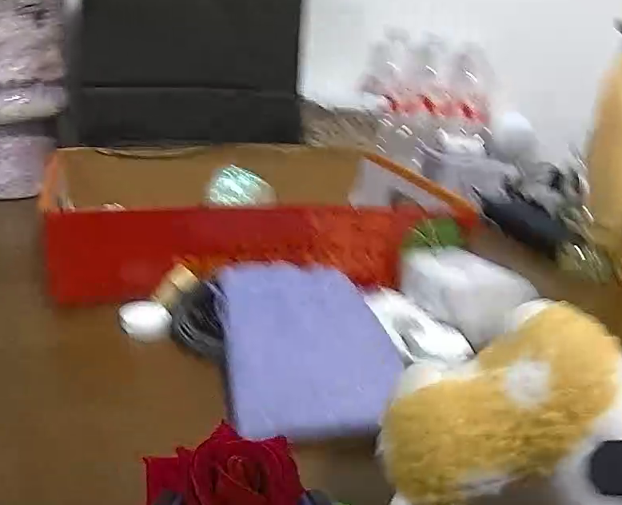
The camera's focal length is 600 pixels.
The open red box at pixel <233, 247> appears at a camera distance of 41 cm.
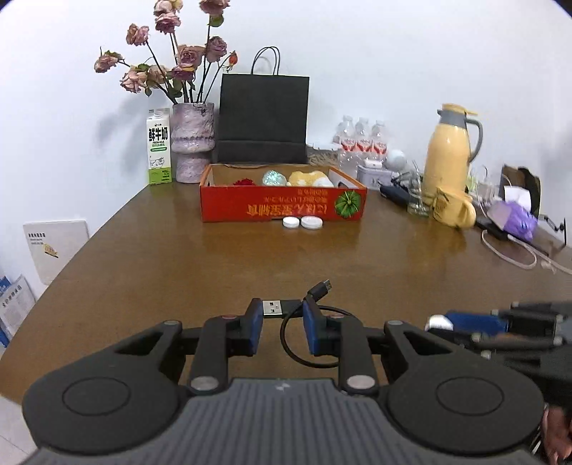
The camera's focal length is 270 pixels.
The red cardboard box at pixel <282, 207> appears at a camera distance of 50 cm.
